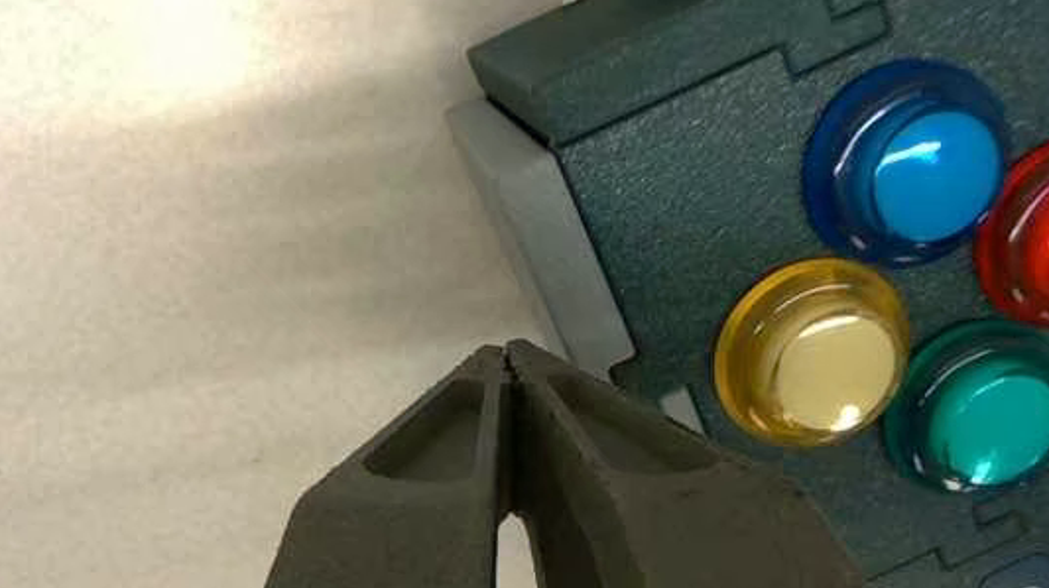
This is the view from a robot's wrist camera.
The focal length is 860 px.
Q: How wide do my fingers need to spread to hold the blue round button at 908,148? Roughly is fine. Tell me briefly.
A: 3 cm, roughly.
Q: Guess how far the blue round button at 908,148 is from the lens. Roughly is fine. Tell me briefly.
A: The depth is 13 cm.
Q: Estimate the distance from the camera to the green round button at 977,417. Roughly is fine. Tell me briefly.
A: I'd say 14 cm.
